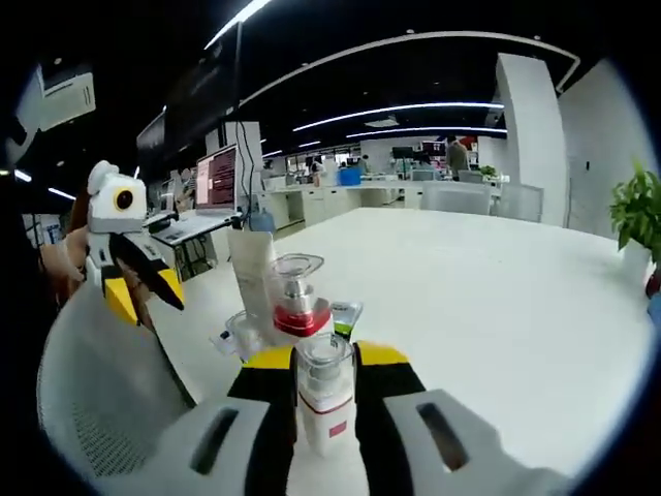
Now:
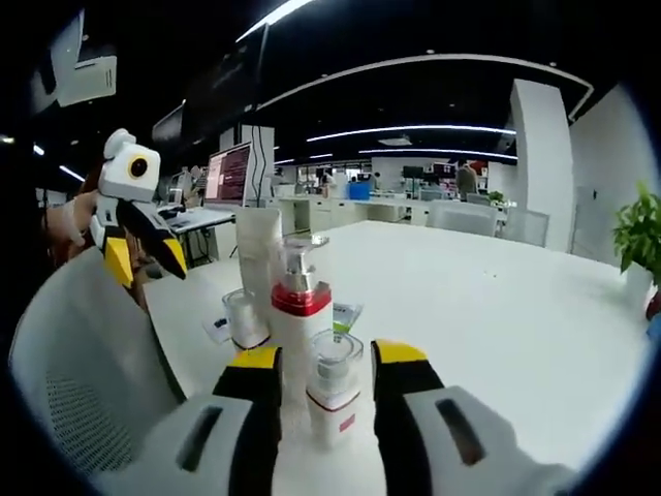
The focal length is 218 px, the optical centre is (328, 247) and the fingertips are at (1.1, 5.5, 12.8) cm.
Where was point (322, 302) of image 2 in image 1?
[322, 321]
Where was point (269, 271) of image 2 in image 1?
[267, 294]
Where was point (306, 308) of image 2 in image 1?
[307, 329]
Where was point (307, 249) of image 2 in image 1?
[303, 275]
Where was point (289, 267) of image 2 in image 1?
[287, 291]
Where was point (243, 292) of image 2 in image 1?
[245, 315]
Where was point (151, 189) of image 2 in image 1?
[140, 219]
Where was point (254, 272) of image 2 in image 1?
[253, 293]
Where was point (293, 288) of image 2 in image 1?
[293, 310]
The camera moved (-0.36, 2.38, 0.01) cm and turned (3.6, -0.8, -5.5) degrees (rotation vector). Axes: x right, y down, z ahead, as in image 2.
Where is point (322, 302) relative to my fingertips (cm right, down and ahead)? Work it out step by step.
Match in image 1: (322, 321)
Lens distortion: small
With the camera's turn undone = (322, 321) rotated by (-3.6, 0.8, 5.5) degrees = (317, 336)
Parallax in y = 336 − 302 = 34 px
Pixels from centre = 336 − 247 = 89 px
Depth = (focal length × move down − pixels from centre × move ahead) ÷ parallax = (218 × 2.38 − 89 × 0.01) ÷ 34 = (518.84 − 0.89) ÷ 34 = 517.95 ÷ 34 = 15.2 cm
Right of the camera = (x − centre x) × depth ÷ focal length = (322 − 328) × 15.2 ÷ 218 = -0.4 cm
Down from the camera = (y − centre y) × depth ÷ focal length = (302 − 247) × 15.2 ÷ 218 = 3.8 cm
Offset = (right, down, depth) − fingertips = (-0.4, 3.8, 15.2) − (1.1, 5.5, 12.8) = (-1.5, -1.7, 2.4) cm
Is that point where the fingertips would close? no
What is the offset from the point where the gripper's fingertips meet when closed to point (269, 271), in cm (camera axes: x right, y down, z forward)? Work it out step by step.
Match in image 1: (267, 294)
Lens distortion: small
With the camera's turn undone = (267, 294) rotated by (-3.6, 0.8, 5.5) degrees = (264, 302)
Parallax in y = 302 − 271 = 31 px
Pixels from centre = 302 − 247 = 55 px
Depth = (focal length × move down − pixels from centre × move ahead) ÷ parallax = (218 × 2.38 − 55 × 0.01) ÷ 31 = (518.84 − 0.55) ÷ 31 = 518.29 ÷ 31 = 16.7 cm
Right of the camera ≈ -4.7 cm
Down from the camera ≈ 1.9 cm
Offset = (right, down, depth) − fingertips = (-4.7, 1.9, 16.7) − (1.1, 5.5, 12.8) = (-5.8, -3.6, 3.9) cm
Is that point where the fingertips would close? no
